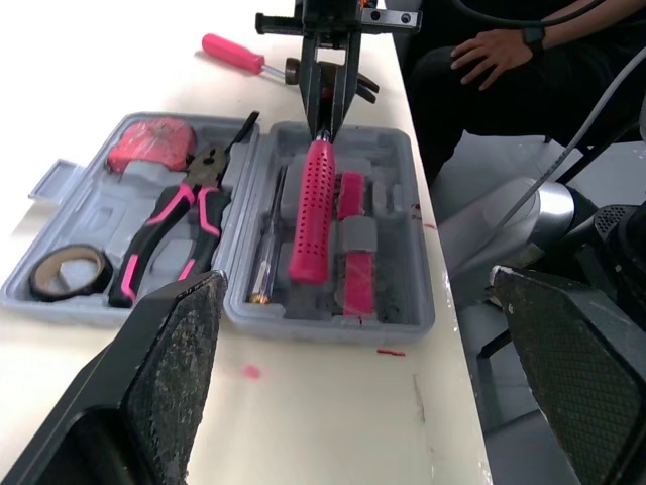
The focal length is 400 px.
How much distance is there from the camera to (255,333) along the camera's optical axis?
0.734 ft

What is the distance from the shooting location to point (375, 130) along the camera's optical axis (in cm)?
32.9

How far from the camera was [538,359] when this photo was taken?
8.4 cm

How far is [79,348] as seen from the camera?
20.7 cm

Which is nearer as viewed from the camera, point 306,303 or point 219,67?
point 306,303

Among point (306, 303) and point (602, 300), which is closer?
point (602, 300)

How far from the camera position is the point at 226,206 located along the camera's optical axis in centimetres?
27.7

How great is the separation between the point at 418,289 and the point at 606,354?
0.573 ft

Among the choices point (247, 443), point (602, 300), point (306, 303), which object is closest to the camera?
point (602, 300)

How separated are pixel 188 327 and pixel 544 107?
960 mm

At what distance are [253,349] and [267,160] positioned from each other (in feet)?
0.488

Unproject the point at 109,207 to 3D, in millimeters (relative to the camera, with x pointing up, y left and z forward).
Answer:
(24, 149, 272)

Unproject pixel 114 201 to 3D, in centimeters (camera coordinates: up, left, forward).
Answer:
(2.9, 14.8, 27.6)

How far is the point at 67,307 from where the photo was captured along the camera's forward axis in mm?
215

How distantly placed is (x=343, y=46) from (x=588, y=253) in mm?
257

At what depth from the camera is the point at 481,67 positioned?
0.804m

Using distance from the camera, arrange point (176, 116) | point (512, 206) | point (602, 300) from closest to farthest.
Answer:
point (602, 300) < point (176, 116) < point (512, 206)

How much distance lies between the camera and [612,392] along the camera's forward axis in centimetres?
6.2

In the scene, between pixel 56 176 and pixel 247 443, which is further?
pixel 56 176

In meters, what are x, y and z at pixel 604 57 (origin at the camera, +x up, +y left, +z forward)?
(0.373, -0.561, 0.788)

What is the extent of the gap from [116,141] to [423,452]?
11.97 inches

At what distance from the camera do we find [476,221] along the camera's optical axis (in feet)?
1.409

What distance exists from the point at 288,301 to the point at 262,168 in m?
0.114
